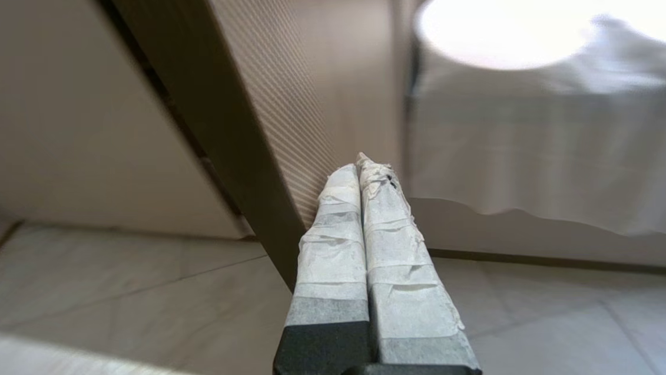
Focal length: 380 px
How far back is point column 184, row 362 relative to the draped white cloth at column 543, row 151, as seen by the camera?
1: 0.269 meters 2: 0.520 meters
1: 0.269 meters
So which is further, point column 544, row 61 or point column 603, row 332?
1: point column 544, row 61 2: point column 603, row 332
2: point column 603, row 332
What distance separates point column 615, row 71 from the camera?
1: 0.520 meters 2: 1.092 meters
1: 0.520 meters
